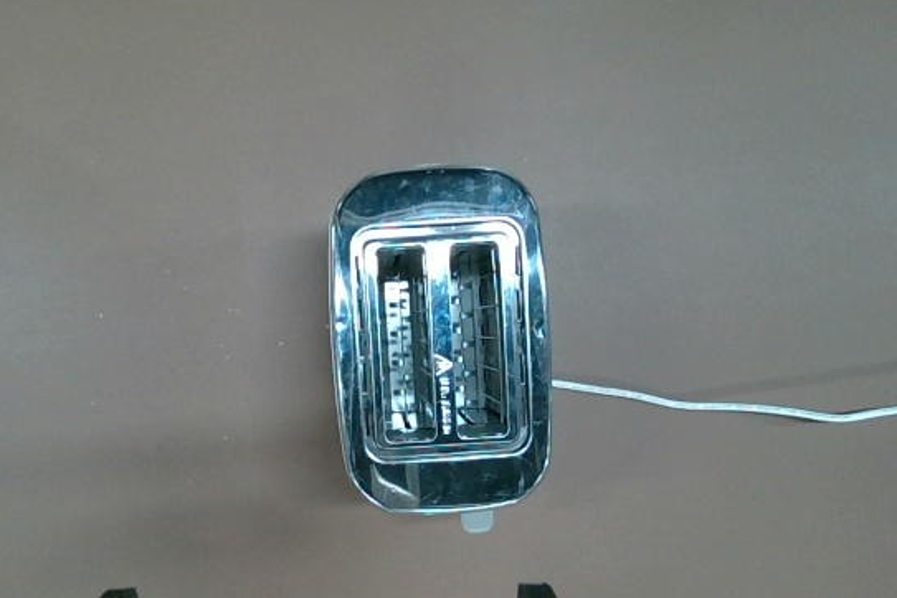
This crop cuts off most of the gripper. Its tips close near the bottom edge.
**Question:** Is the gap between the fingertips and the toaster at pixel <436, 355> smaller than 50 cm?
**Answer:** yes

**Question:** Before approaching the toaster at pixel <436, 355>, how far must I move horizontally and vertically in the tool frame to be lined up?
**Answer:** right: 5.9 cm and up: 3.2 cm

